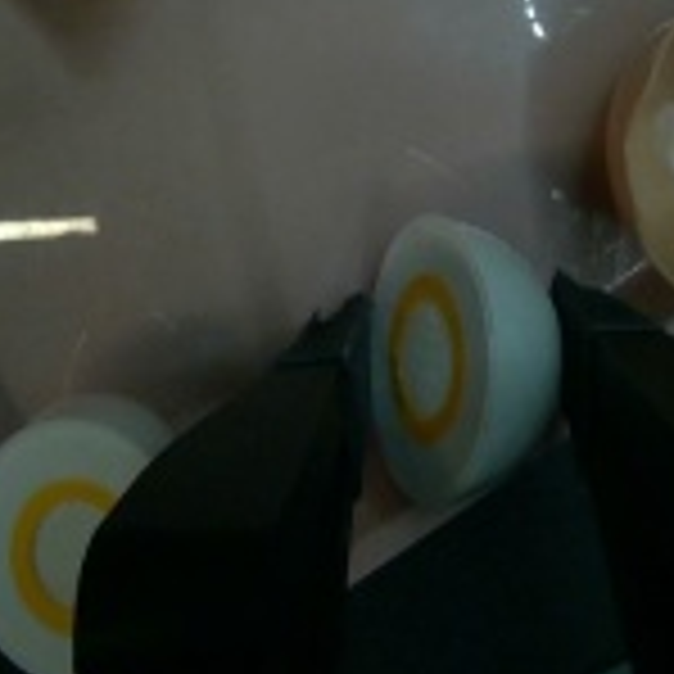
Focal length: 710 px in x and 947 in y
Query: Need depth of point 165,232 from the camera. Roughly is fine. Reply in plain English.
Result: Roughly 15 cm from the viewpoint.
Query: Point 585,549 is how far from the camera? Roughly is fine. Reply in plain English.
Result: About 17 cm from the camera.
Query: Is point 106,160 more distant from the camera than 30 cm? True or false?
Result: false
